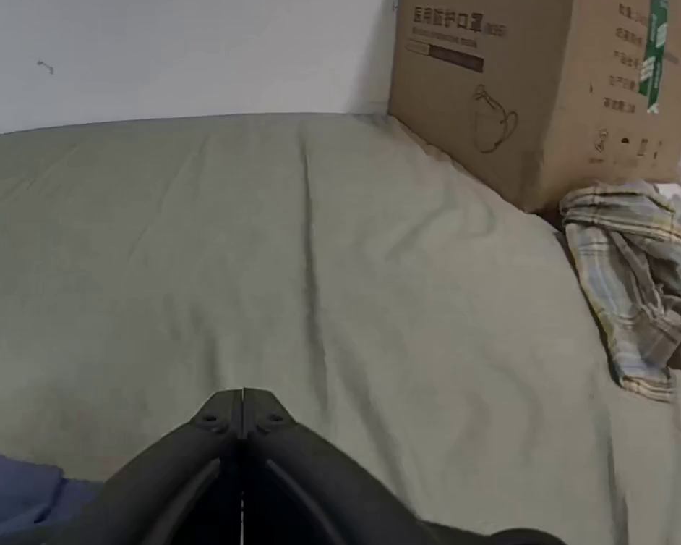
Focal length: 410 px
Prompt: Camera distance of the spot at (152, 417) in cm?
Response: About 27.3 centimetres

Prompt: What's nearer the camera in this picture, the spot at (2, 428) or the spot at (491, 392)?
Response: The spot at (2, 428)

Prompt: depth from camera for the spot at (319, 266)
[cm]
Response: About 46.1 centimetres

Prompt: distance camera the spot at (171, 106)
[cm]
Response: About 90.6 centimetres

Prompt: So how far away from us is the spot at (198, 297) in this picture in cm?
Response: About 39.0 centimetres

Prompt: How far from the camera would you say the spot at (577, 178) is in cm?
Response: About 66.5 centimetres

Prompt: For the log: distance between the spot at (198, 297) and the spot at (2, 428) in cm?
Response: About 22.2 centimetres

